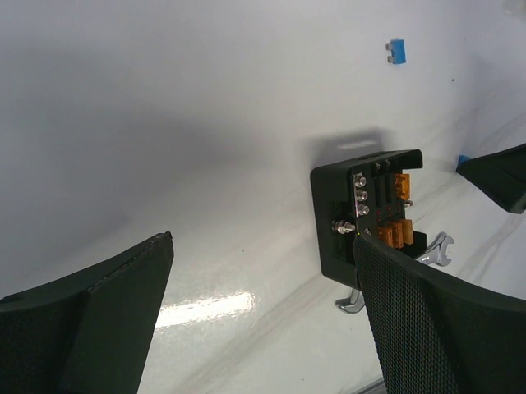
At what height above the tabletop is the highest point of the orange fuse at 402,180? 0.032 m
